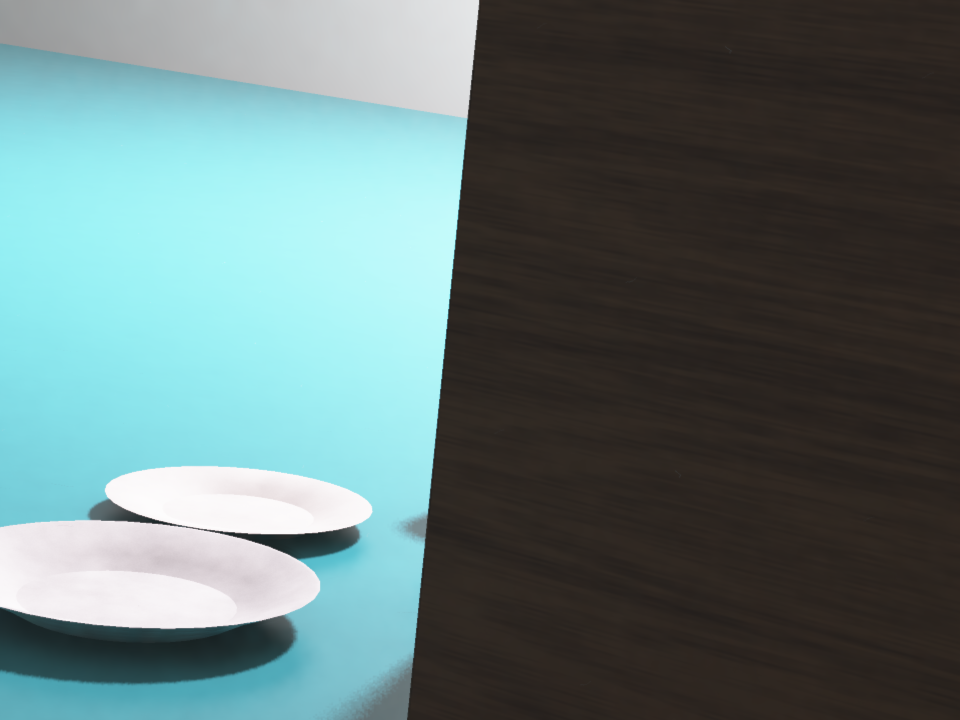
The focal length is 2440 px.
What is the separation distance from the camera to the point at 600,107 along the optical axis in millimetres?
1127

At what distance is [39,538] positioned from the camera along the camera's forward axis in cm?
158.3

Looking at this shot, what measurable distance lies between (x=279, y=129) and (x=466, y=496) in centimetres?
360.4

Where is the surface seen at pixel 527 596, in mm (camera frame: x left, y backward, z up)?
(-23, -1175, -114)

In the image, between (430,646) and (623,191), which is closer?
(623,191)

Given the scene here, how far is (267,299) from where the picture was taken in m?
2.724

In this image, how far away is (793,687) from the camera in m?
1.100

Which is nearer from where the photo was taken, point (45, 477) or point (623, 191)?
point (623, 191)

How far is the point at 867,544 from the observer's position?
1.074 metres

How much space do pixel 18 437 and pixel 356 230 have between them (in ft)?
4.839

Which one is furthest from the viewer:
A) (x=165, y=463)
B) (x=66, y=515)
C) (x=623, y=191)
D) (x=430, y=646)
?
(x=165, y=463)

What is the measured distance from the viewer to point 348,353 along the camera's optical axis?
2447 millimetres

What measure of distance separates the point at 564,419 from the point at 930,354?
189 millimetres

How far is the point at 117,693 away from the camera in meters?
1.352

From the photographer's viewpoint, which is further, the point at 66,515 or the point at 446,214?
the point at 446,214

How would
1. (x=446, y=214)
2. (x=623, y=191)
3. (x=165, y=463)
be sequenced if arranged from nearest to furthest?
(x=623, y=191), (x=165, y=463), (x=446, y=214)

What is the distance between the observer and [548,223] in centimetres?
114.9

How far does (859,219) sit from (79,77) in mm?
4578

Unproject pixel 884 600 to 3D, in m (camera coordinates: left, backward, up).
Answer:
(-0.178, -1.072, -0.106)

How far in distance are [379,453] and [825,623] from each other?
95.5 cm

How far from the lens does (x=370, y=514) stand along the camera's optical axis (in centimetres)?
174.6

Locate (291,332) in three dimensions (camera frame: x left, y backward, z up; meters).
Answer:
(0.196, -2.533, 0.029)

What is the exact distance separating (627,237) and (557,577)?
16.8 cm
